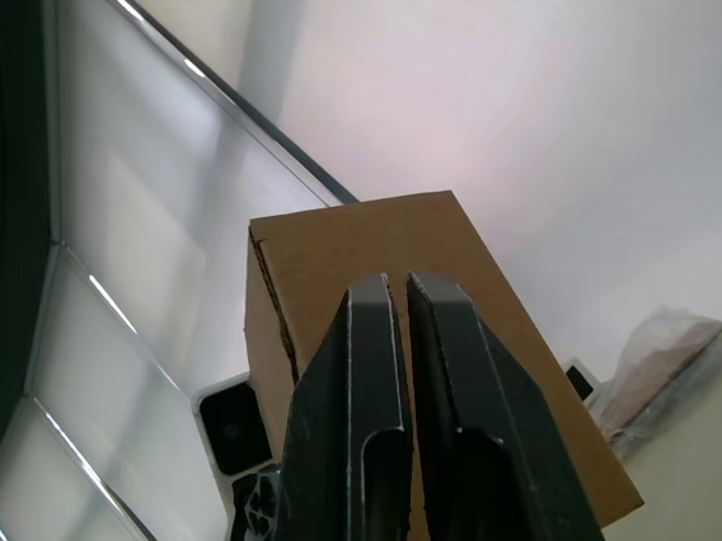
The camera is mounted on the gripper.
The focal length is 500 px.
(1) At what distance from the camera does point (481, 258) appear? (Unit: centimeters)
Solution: 13.9 cm
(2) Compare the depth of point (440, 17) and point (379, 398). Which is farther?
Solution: point (440, 17)
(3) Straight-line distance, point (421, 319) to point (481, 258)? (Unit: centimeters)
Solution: 6.3 cm
